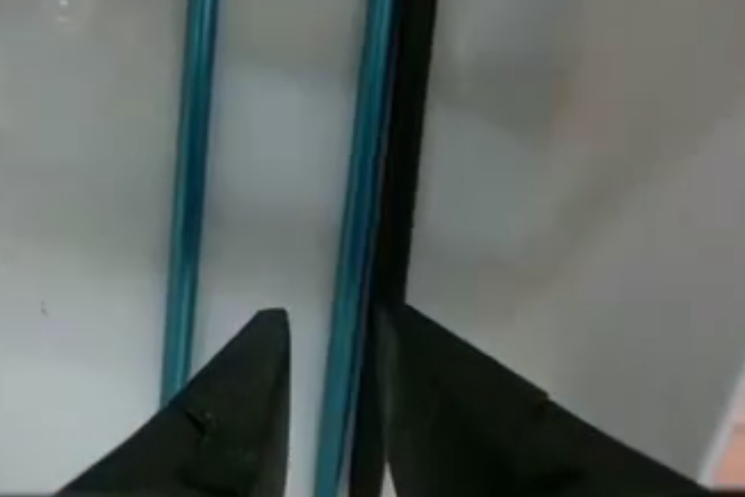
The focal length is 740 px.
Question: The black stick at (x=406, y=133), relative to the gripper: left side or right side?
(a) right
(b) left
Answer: a

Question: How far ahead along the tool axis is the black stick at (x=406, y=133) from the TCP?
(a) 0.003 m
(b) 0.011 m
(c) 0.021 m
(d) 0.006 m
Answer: c

